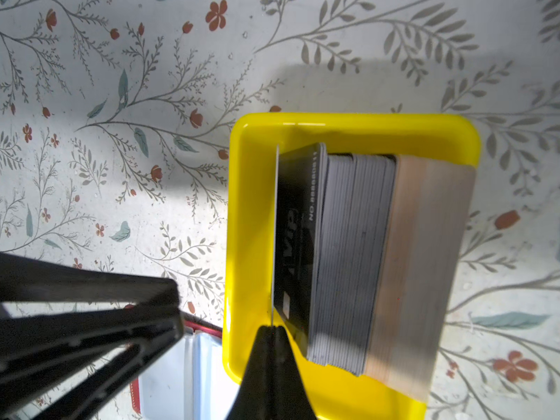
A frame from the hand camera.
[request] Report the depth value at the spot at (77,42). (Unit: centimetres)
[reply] Estimated at 19.0 centimetres.
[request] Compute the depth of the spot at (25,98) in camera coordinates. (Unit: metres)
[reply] Around 0.224 metres.
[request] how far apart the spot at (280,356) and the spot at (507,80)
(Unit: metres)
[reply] Approximately 0.142 metres.
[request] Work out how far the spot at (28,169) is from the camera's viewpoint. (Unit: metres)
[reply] I'd estimate 0.238 metres.
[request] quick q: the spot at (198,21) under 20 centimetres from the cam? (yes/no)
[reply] Yes.
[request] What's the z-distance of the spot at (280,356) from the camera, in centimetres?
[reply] About 7.6 centimetres from the camera.
